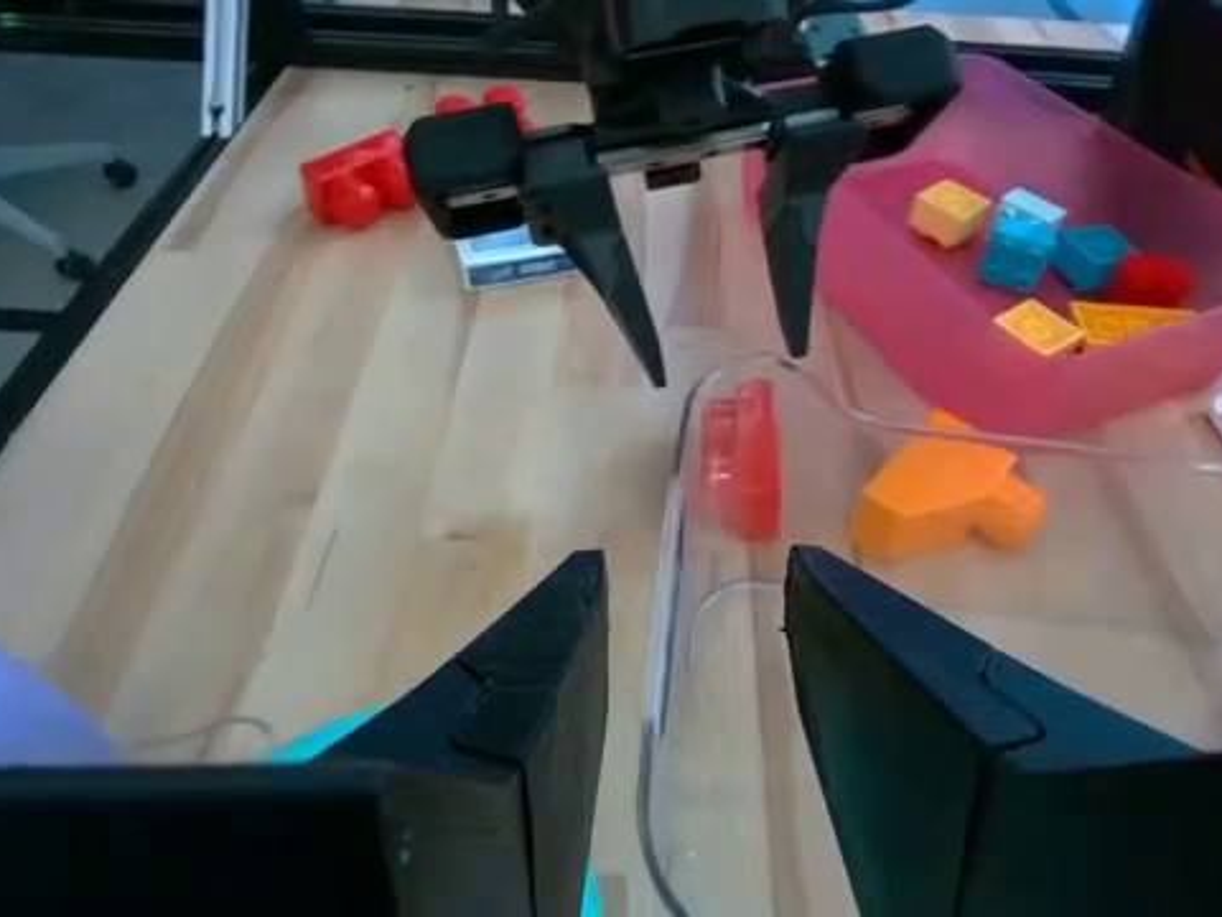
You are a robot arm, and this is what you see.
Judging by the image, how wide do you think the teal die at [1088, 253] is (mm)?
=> 34 mm.
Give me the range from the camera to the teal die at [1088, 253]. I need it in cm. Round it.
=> 45 cm.
